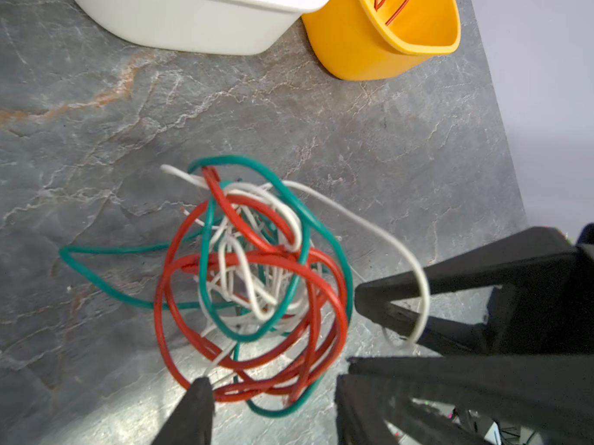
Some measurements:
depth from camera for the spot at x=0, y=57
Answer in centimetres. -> 12.8
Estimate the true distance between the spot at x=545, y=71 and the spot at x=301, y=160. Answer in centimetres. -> 53.6
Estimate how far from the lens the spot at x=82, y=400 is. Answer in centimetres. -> 12.7
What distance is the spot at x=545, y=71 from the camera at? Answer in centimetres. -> 53.4
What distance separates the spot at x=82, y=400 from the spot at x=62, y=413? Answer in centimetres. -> 0.8
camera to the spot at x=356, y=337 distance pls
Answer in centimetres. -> 24.3
